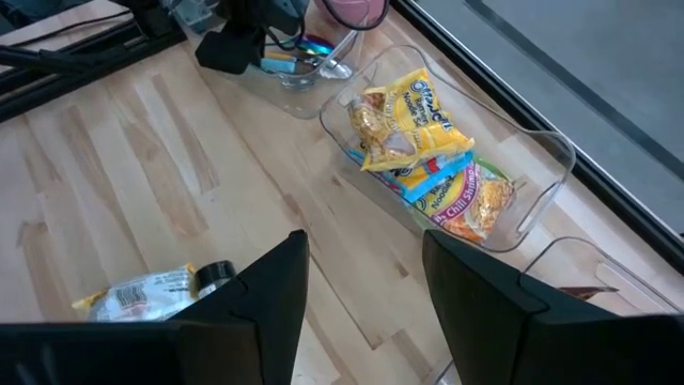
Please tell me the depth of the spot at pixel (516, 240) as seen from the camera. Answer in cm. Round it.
44 cm

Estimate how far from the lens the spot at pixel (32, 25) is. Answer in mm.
600 mm

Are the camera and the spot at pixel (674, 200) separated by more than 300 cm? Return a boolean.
false

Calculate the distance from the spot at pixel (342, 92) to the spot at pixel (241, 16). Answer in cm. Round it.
18 cm

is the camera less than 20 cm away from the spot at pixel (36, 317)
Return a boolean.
false

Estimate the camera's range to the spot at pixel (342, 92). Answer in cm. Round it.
54 cm

